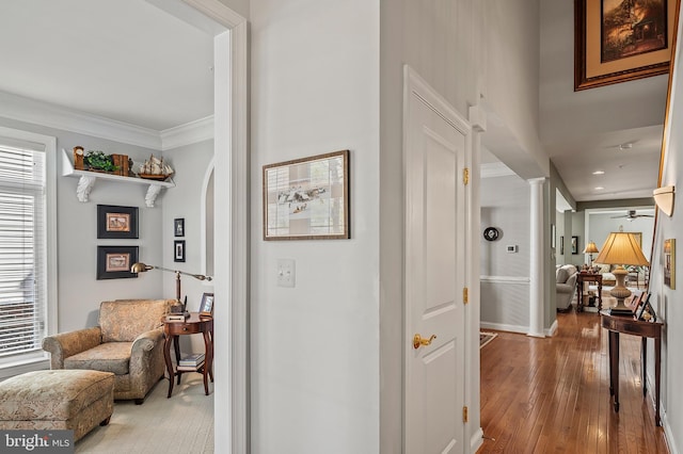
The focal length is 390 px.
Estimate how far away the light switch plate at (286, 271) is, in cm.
169.4
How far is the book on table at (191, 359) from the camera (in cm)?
367.8
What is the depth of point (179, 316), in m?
3.568
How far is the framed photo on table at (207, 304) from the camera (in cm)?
395.8
